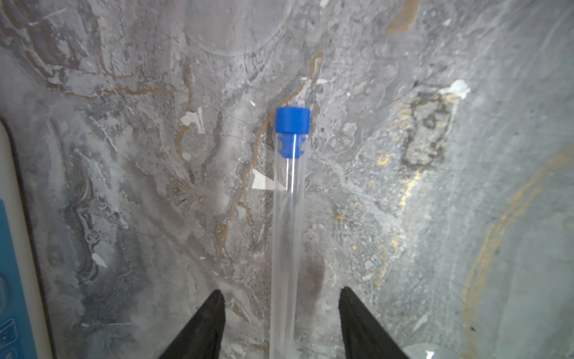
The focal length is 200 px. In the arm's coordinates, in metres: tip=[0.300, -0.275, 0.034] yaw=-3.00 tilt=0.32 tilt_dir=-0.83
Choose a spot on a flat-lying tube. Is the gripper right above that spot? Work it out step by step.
Flat-lying tube: pixel (287, 232)
Where the gripper would land: (286, 270)
Error right in the picture ≈ 0.001 m
Error up in the picture ≈ 0.022 m
Picture right, in the arm's axes = (cos(yaw), sin(yaw)) = (cos(-3.00), sin(-3.00)) = (-0.990, -0.141)
Picture up, in the arm's axes = (-sin(yaw), cos(yaw)) = (0.141, -0.990)
Move = error right · picture right + error up · picture up = 0.001 · (-0.990, -0.141) + 0.022 · (0.141, -0.990) = (0.002, -0.022) m
Target = tip + move = (0.300, -0.275) + (0.002, -0.022) = (0.302, -0.297) m
Length of the move = √(0.002² + (-0.022)²) = 0.022 m
Lined up (within 0.02 m)? 0.022 ≥ 0.02, so no
